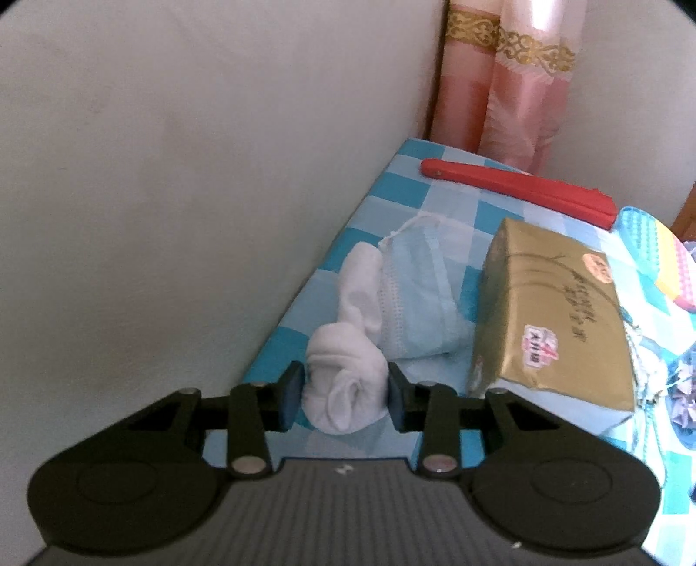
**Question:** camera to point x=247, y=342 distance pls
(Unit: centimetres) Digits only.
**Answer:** 18.7

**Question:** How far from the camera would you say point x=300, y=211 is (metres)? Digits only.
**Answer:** 0.198

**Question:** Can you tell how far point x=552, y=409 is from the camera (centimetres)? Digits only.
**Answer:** 13.5

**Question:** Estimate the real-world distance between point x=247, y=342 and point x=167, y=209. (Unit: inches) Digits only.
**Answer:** 4.3

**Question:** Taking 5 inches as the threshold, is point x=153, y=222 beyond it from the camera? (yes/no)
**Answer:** no

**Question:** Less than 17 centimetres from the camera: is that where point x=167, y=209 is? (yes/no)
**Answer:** yes

